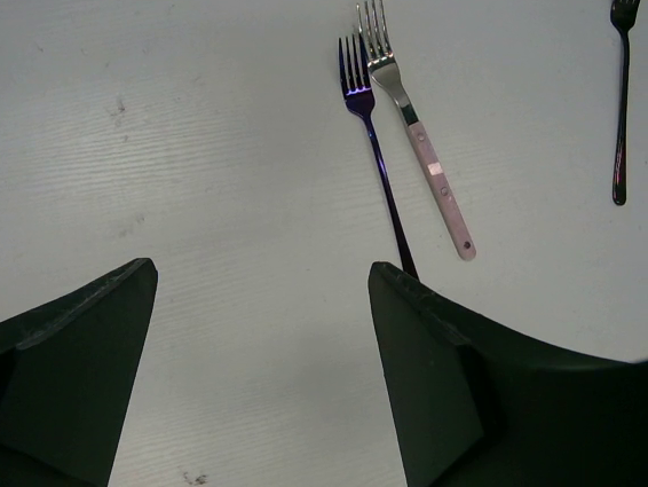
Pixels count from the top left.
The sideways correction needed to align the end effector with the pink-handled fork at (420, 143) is 0.114 meters right.
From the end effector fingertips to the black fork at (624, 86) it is 0.399 meters.
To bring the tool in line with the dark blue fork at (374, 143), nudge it right.
